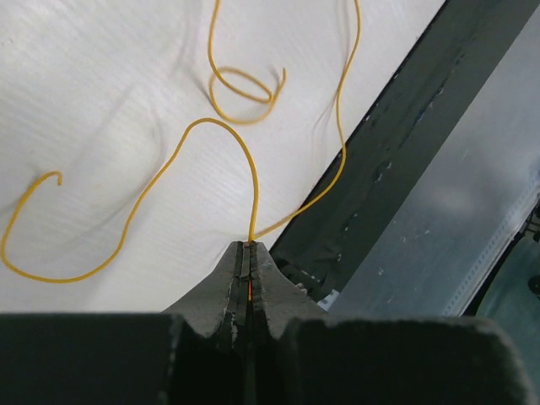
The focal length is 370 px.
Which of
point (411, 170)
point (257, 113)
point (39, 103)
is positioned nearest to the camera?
point (39, 103)

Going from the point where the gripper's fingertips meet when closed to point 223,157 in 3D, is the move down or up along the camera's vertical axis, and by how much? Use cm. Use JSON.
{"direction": "up", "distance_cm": 4.9}

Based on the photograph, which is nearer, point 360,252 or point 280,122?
point 280,122

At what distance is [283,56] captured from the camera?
0.770 feet

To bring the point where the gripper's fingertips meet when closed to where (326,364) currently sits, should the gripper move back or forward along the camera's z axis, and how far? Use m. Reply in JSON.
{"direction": "back", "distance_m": 0.118}

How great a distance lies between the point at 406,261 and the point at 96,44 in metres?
0.419

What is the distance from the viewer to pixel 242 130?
0.237 m

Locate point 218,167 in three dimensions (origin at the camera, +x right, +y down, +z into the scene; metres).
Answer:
(-0.034, -0.023, 0.236)

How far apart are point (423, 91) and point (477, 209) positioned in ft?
0.940

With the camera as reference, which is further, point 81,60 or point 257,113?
point 257,113

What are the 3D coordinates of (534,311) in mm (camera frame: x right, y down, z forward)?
(520, 215, 732)

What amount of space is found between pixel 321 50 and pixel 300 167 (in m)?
0.084

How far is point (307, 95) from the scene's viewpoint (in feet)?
0.852

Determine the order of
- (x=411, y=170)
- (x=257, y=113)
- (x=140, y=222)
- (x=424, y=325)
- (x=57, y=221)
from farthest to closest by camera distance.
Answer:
(x=411, y=170), (x=257, y=113), (x=140, y=222), (x=57, y=221), (x=424, y=325)

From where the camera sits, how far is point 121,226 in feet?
0.687

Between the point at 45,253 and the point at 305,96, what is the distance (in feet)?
0.622

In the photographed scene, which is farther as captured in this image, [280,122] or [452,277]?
[452,277]

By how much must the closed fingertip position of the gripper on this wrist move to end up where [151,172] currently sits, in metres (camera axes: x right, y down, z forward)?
(-0.061, -0.037, 0.060)

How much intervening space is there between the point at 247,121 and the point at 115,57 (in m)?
0.089

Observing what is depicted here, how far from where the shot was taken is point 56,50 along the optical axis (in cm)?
15.9

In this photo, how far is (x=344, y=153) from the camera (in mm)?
309

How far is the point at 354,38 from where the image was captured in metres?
0.267

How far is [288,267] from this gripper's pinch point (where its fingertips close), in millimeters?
174

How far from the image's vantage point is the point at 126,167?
198 mm

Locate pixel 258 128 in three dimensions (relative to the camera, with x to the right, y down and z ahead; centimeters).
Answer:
(-0.8, -4.9, 24.4)

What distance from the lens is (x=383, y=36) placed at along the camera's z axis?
0.935 ft

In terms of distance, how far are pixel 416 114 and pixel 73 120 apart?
298mm
